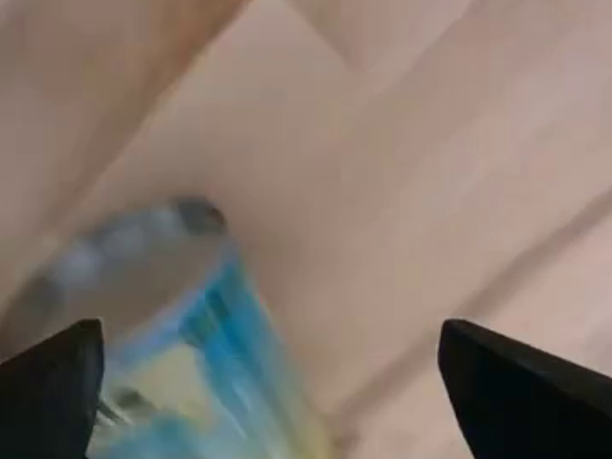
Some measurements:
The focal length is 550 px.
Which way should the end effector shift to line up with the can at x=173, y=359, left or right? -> left
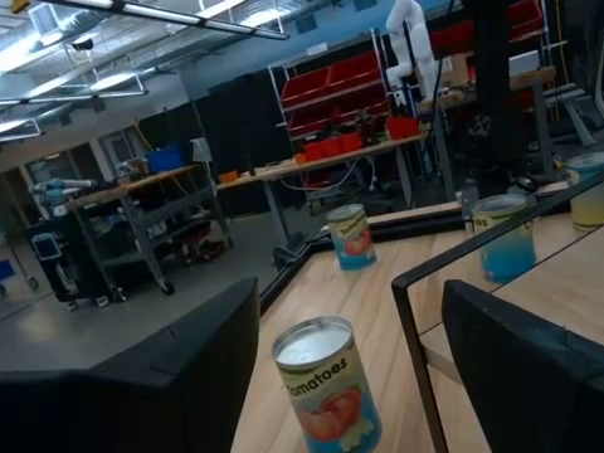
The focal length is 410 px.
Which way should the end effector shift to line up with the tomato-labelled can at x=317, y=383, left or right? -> left
